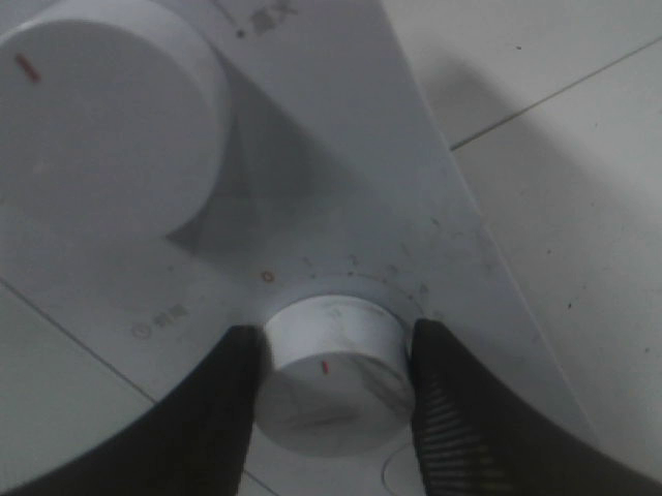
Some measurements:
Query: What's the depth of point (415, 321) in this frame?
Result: 120 mm
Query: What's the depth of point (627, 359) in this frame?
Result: 202 mm
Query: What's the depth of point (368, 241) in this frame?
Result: 112 mm
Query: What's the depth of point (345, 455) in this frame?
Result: 118 mm
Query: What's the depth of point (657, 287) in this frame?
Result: 218 mm
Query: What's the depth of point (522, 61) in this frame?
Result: 427 mm
